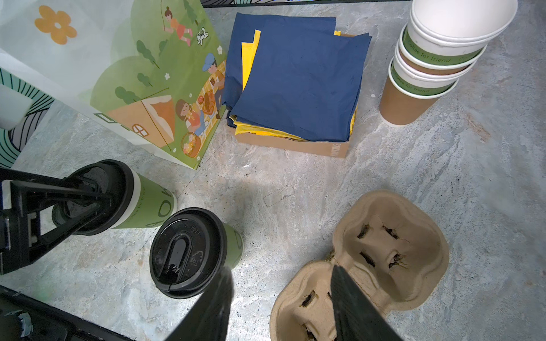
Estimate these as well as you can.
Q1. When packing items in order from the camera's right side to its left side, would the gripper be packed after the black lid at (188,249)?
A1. no

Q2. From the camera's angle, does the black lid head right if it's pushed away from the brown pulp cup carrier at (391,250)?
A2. no

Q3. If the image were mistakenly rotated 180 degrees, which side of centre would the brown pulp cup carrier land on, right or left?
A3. left

